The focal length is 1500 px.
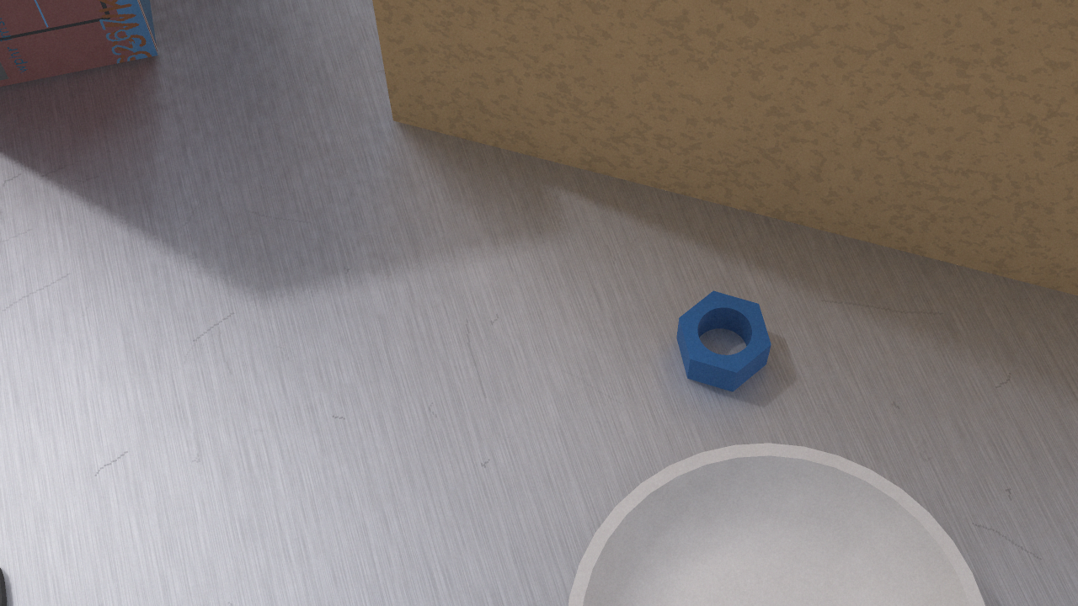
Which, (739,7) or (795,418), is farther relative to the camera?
(795,418)

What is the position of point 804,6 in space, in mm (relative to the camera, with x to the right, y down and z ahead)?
(55, -61, 309)

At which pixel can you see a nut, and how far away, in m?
(730, 319), 0.356 m

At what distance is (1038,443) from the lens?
1.130 feet

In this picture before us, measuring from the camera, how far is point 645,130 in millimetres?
363

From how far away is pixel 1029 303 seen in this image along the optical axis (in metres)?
0.363

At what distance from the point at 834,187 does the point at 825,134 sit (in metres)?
0.020

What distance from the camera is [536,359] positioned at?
35.8 cm

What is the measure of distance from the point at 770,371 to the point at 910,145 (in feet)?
0.203

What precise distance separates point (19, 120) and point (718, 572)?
21.8 centimetres

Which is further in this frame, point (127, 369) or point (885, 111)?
point (127, 369)

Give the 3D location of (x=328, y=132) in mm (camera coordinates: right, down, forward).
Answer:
(-55, -45, 393)

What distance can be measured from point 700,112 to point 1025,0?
0.276ft

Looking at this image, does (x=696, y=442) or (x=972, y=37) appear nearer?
(x=972, y=37)

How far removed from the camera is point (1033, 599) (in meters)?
0.326

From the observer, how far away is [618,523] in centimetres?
31.8

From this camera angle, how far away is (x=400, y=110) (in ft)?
1.276

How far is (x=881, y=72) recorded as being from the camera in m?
0.319
